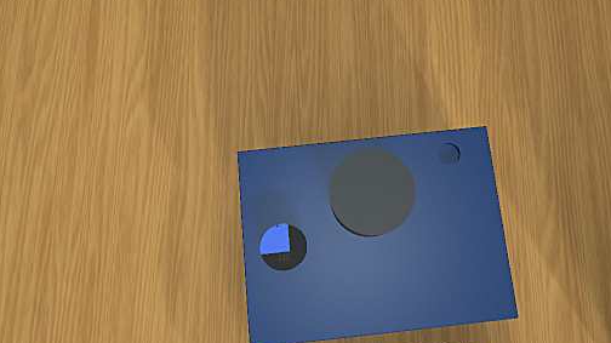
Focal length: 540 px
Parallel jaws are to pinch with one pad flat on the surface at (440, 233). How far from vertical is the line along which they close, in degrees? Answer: 0°
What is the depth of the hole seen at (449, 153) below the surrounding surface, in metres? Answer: 0.003 m
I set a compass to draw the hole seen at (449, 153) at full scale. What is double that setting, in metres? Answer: 0.010 m
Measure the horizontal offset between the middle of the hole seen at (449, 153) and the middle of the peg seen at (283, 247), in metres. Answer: 0.089 m
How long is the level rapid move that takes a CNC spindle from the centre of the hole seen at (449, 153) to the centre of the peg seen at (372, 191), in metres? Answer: 0.044 m
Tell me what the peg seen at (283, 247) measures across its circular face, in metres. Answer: 0.020 m
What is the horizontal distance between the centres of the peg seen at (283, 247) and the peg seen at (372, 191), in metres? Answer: 0.044 m
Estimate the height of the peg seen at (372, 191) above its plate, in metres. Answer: 0.033 m
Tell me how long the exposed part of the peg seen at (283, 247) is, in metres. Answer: 0.008 m
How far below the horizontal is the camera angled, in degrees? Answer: 81°
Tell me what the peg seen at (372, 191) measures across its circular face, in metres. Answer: 0.036 m
